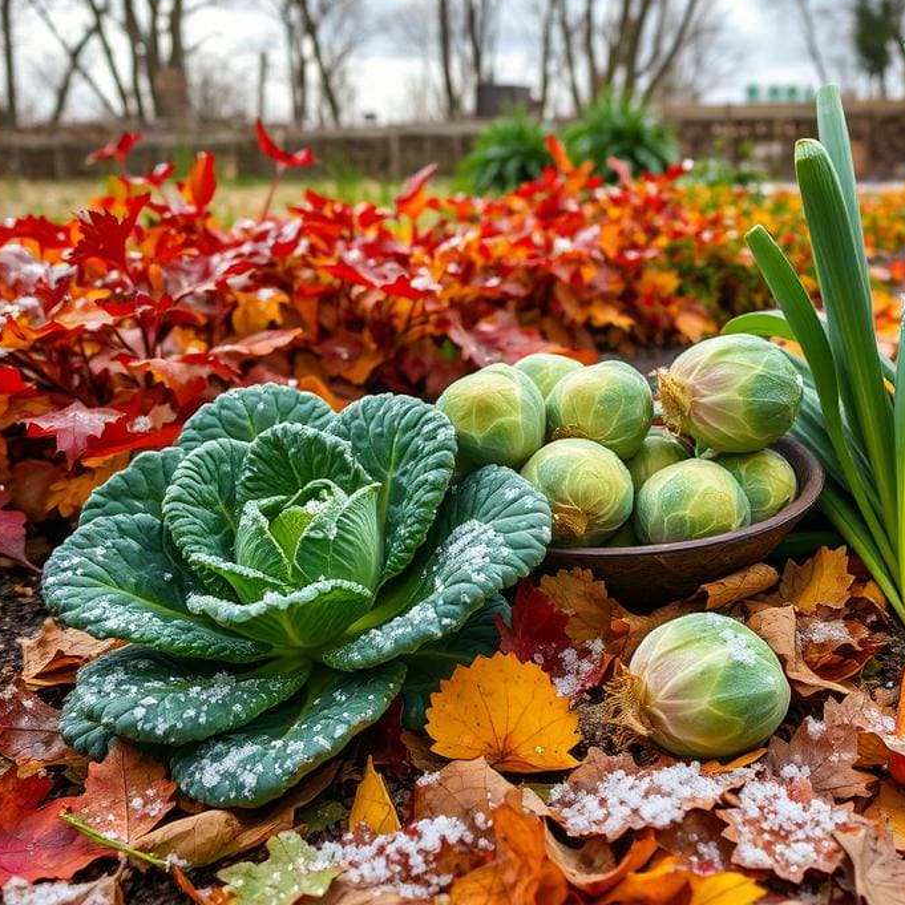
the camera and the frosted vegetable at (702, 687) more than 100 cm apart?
no
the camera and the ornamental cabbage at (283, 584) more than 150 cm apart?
no
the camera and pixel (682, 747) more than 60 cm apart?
yes
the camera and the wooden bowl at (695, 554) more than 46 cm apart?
yes
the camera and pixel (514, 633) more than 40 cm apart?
yes
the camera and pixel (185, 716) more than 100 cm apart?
no
